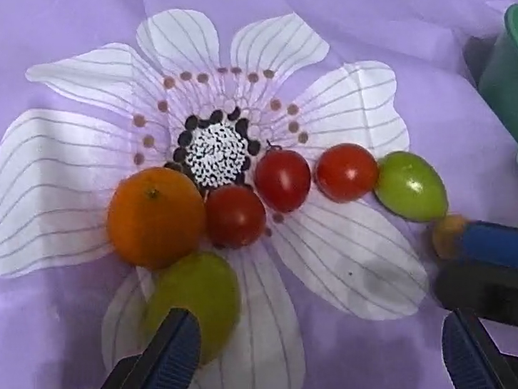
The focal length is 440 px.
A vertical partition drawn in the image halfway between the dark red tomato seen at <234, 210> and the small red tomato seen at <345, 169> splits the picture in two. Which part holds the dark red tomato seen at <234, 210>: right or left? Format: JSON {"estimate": "left"}
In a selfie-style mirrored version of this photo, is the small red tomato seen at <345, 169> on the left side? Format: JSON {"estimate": "yes"}
